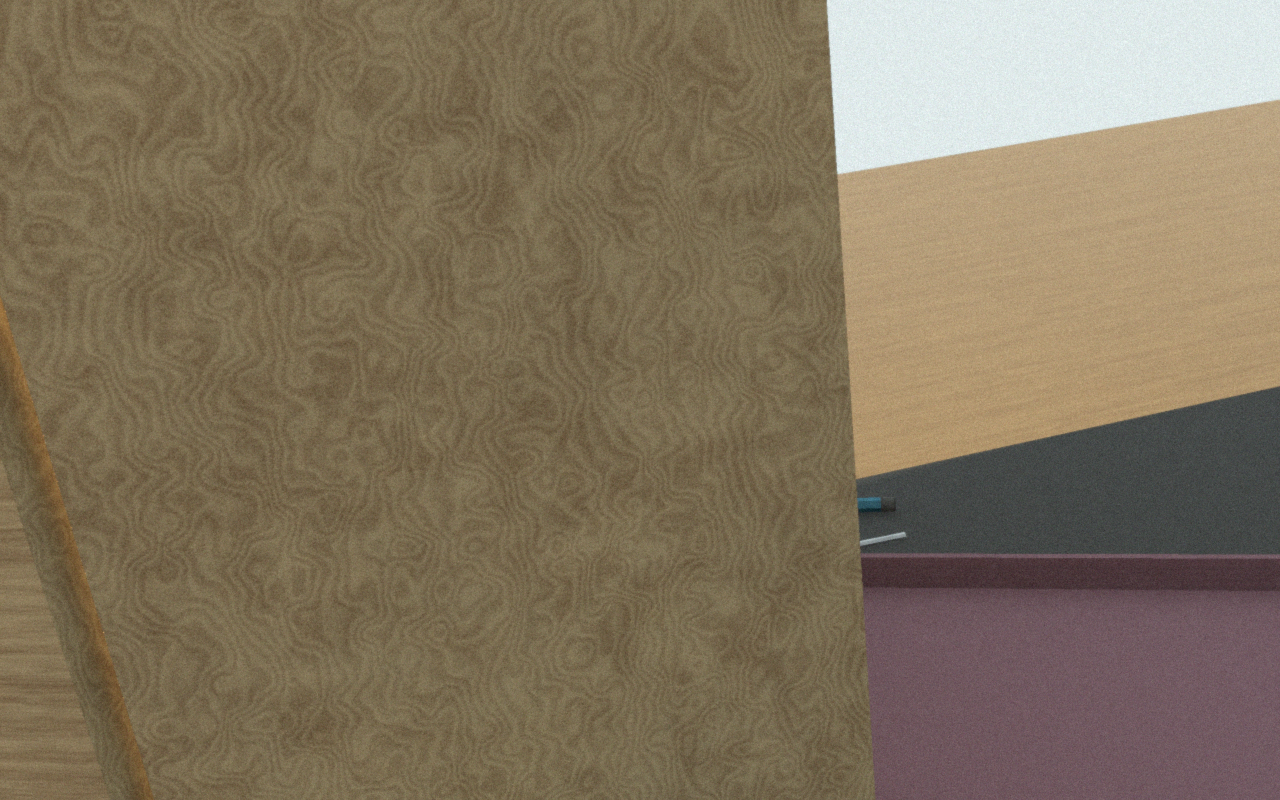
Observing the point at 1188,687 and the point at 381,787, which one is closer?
the point at 381,787

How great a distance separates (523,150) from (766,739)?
0.599ft

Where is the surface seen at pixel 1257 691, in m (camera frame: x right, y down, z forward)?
(0.282, 0.133, 0.579)

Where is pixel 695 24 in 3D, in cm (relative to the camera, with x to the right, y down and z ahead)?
(1.3, -8.7, 29.4)

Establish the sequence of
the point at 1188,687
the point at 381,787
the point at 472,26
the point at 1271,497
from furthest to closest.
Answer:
1. the point at 1271,497
2. the point at 1188,687
3. the point at 381,787
4. the point at 472,26

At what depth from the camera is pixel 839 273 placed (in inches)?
12.87

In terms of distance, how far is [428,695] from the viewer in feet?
1.050

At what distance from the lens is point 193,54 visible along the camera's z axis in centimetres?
25.7

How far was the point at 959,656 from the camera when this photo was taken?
0.633 metres

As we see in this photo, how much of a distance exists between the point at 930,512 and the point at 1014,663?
0.579ft

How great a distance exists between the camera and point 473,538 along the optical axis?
0.312 meters

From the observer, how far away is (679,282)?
0.311 metres

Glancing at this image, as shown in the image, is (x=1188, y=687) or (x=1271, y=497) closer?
(x=1188, y=687)

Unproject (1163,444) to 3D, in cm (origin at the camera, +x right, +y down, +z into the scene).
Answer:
(34.7, 2.9, 84.0)

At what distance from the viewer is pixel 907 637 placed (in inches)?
25.75

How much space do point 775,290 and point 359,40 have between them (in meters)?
0.118

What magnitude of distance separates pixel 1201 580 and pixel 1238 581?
18 millimetres

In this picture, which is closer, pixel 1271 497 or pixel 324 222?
pixel 324 222

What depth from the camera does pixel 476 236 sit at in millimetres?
290

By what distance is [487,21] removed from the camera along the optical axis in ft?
0.907

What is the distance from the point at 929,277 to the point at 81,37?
12.189 feet

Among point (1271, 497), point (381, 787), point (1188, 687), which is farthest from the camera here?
point (1271, 497)

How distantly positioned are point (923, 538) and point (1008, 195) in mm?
4183
